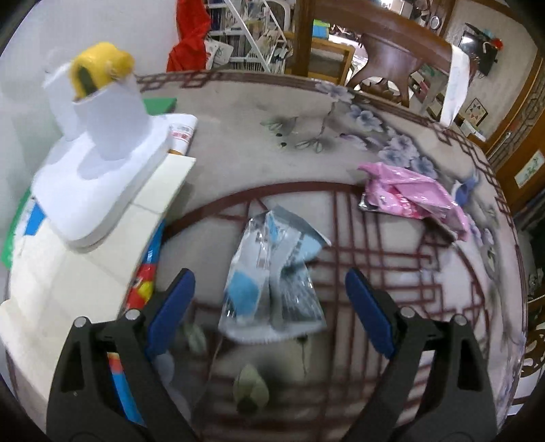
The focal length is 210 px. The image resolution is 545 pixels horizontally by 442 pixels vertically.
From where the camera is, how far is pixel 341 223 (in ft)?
0.565

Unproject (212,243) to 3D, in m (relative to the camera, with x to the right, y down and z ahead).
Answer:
(-0.045, 0.023, 0.154)

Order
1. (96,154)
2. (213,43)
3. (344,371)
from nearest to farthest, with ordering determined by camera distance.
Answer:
(344,371) → (96,154) → (213,43)

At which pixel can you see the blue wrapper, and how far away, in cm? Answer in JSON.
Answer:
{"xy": [273, 272], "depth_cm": 11.1}

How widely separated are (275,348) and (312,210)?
0.372 ft

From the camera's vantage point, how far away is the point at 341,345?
12.2cm

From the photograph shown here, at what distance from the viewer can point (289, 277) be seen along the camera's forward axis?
0.122 m

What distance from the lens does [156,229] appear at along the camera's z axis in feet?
0.422

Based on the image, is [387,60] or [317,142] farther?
[387,60]

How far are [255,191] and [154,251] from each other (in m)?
0.098

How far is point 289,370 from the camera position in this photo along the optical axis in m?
0.113

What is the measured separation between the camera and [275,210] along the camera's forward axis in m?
0.138

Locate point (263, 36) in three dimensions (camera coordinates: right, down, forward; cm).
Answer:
(-4.0, -91.4, 79.7)

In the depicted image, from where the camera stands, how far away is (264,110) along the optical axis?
24.4cm

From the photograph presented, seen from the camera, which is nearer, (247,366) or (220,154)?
(247,366)

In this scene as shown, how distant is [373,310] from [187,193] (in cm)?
16.4

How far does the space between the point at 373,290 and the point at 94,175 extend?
21.5 cm

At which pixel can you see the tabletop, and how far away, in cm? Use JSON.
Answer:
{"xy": [238, 136], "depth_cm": 21.5}

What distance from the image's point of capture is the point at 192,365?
0.353ft
